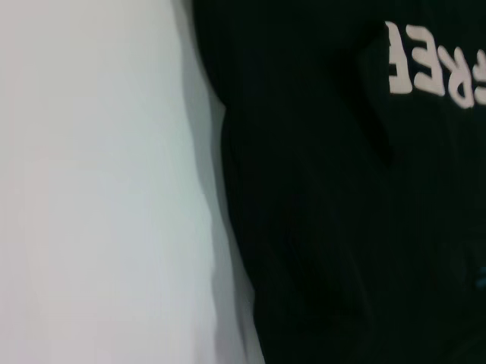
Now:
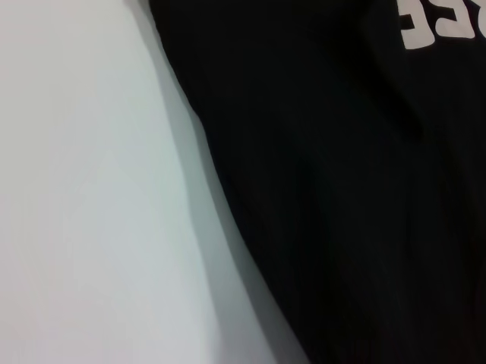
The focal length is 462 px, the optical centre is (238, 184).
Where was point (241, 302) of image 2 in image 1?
[227, 276]
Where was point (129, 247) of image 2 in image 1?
[141, 210]
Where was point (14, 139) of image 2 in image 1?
[57, 95]
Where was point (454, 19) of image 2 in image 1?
[430, 76]
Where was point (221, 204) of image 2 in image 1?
[222, 189]
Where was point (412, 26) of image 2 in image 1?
[396, 74]
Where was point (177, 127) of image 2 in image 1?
[196, 115]
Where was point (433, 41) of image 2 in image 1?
[410, 90]
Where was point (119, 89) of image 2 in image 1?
[153, 72]
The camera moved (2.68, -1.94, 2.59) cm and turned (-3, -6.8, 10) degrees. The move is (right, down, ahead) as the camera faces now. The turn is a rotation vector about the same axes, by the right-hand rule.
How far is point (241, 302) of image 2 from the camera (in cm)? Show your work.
In image 1: (227, 276)
Lens distortion: small
With the camera's turn undone = (227, 276) rotated by (3, 6.8, -10) degrees = (296, 247)
Disparity in x = 296 - 241 = 55 px
Pixels from centre = 296 - 238 = 58 px
Depth = (focal length * move right - pixels from centre * move ahead) / disparity = (462 * 2.68 - 58 * 2.59) / 55 = (1238.16 - 150.22) / 55 = 1087.94 / 55 = 19.8 cm
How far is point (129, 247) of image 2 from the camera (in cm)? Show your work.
In image 1: (141, 210)
Lens distortion: small
With the camera's turn undone = (141, 210) rotated by (3, 6.8, -10) degrees = (201, 197)
Disparity in x = 201 - 129 = 72 px
Pixels from centre = 201 - 238 = -37 px
Depth = (focal length * move right - pixels from centre * move ahead) / disparity = (462 * 2.68 - (-37) * 2.59) / 72 = (1238.16 - (-95.83)) / 72 = 1333.99 / 72 = 18.5 cm
